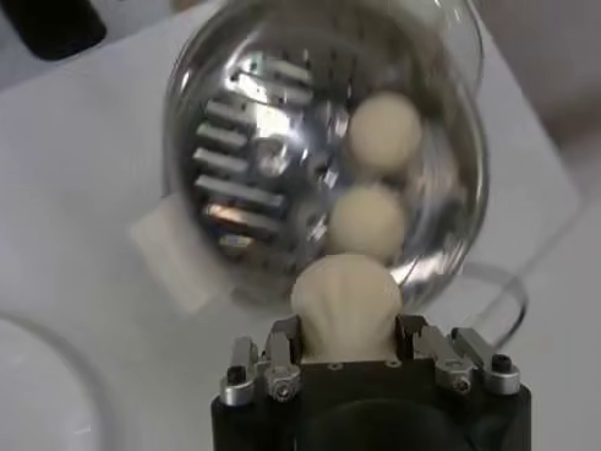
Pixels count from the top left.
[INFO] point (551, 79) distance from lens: 90.9 centimeters
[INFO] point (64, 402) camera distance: 44.7 centimeters
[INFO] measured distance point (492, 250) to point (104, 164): 57.4 centimeters
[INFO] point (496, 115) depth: 65.9 centimeters
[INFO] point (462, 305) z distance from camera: 61.3 centimeters
